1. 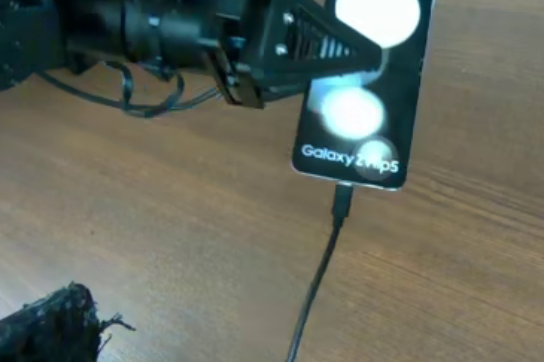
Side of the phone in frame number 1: right.
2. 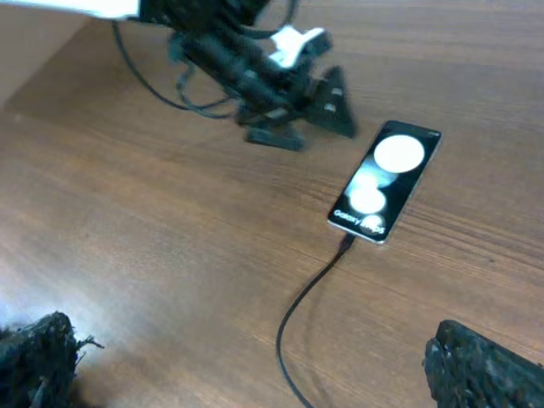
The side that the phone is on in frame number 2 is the right.
